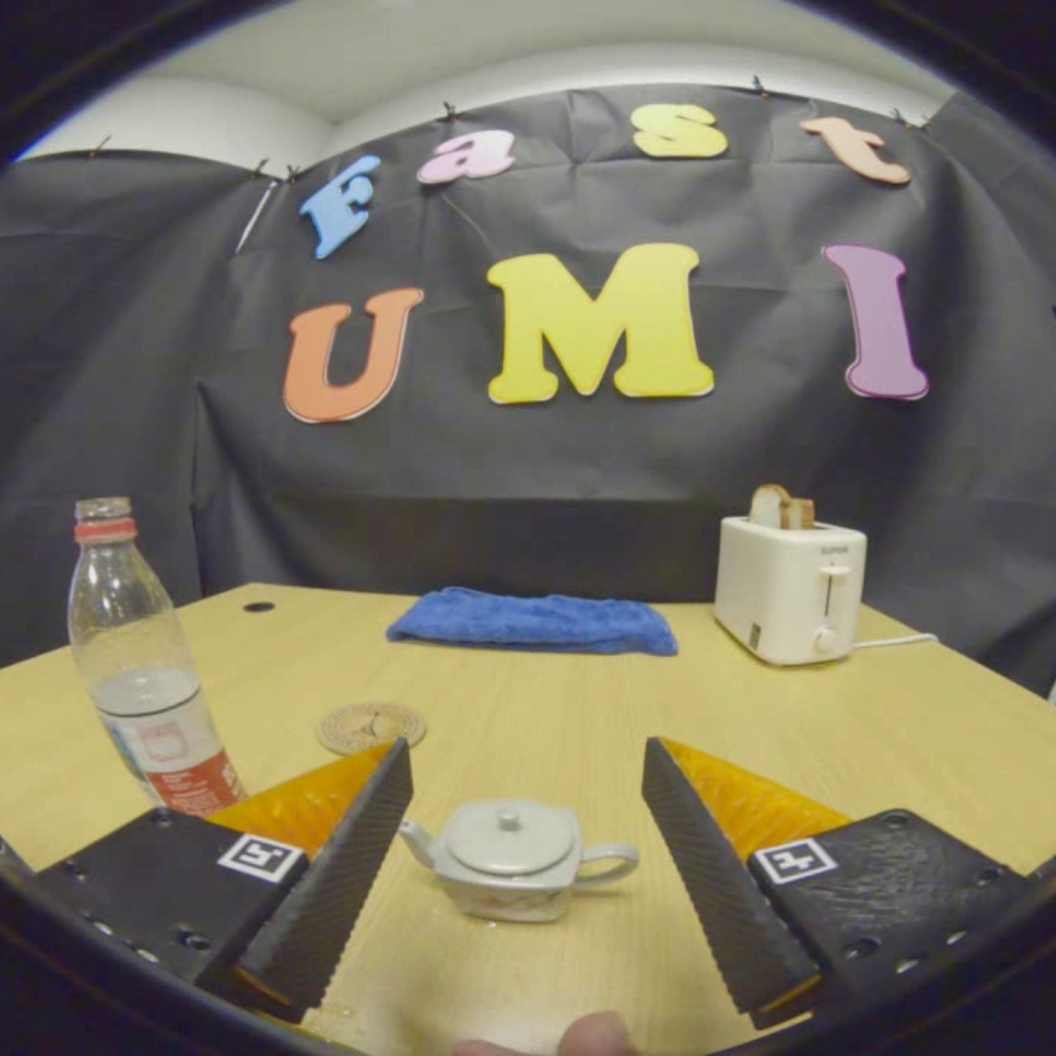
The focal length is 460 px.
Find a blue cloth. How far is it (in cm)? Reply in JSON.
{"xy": [561, 625], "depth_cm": 58.6}
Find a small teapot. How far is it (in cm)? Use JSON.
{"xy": [508, 855], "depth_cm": 14.6}
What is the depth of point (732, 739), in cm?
32.8
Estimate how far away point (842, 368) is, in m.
0.548
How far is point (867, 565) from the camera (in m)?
0.621
